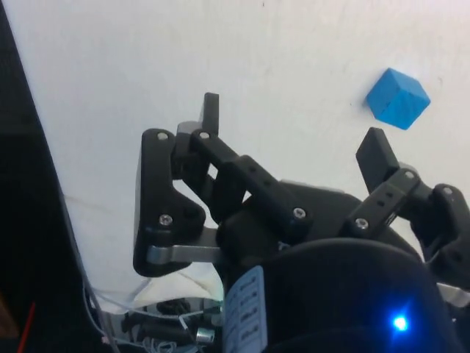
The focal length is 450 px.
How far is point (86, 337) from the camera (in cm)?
108.8
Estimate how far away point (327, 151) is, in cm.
66.8
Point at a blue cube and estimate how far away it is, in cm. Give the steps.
Location: (396, 97)
Opposite edges: (376, 83), (418, 116)
Size in the image = sqrt((418 - 376)^2 + (116 - 83)^2) = 53 px
Physical size: about 6.9 cm
Depth = focal length * physical size / size in the image = 450 * 6.9 / 53 = 58.6 cm
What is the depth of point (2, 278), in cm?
117.0
